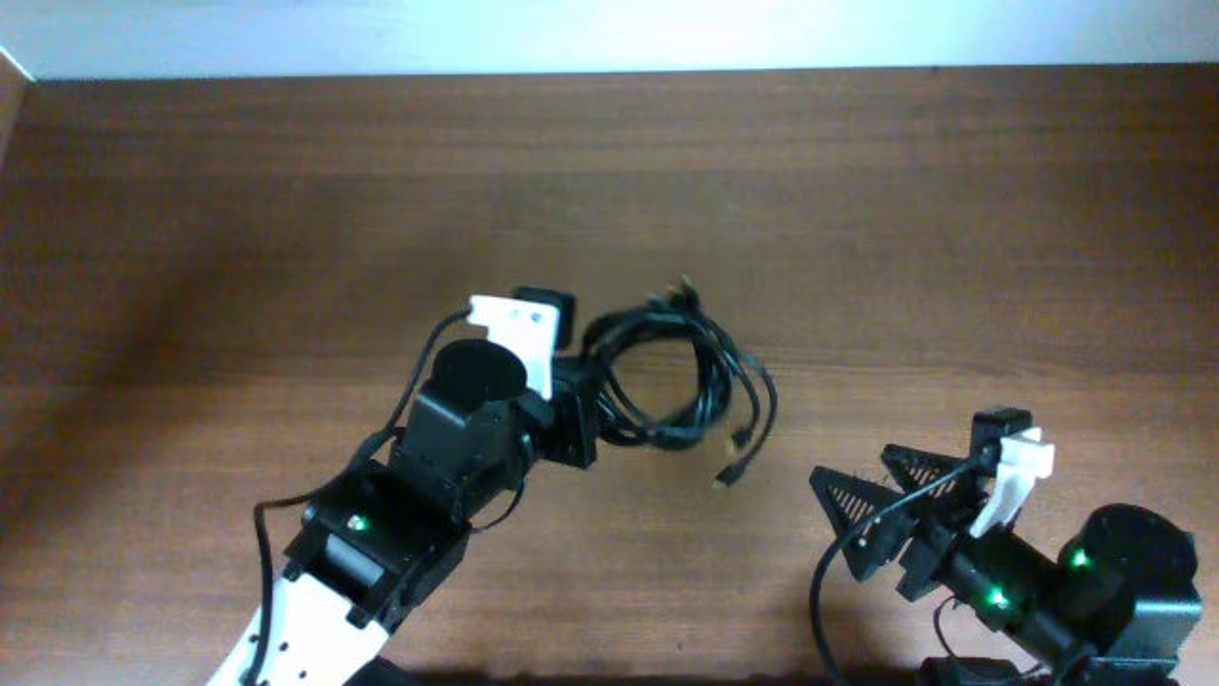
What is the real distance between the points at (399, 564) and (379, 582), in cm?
1.3
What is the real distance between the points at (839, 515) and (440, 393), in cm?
28.9
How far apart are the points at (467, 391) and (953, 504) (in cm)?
32.5
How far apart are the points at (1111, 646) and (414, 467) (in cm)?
40.5
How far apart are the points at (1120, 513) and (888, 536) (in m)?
0.131
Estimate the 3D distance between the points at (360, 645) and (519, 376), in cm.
17.2
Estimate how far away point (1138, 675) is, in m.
0.494
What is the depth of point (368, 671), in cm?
69.7
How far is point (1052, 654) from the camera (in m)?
0.532
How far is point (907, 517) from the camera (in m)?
0.546
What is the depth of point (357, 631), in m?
0.470
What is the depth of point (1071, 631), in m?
0.525
